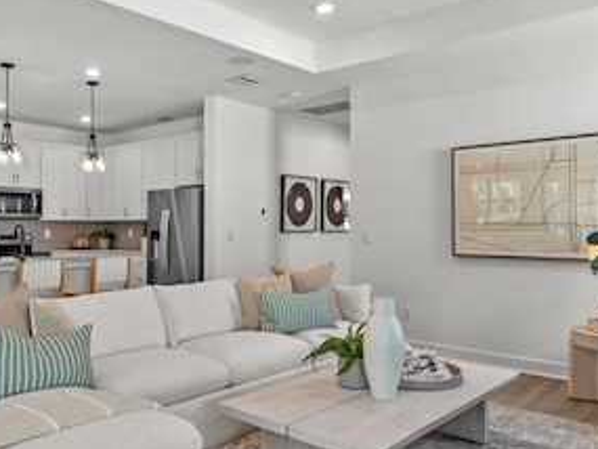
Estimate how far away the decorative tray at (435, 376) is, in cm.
289.3
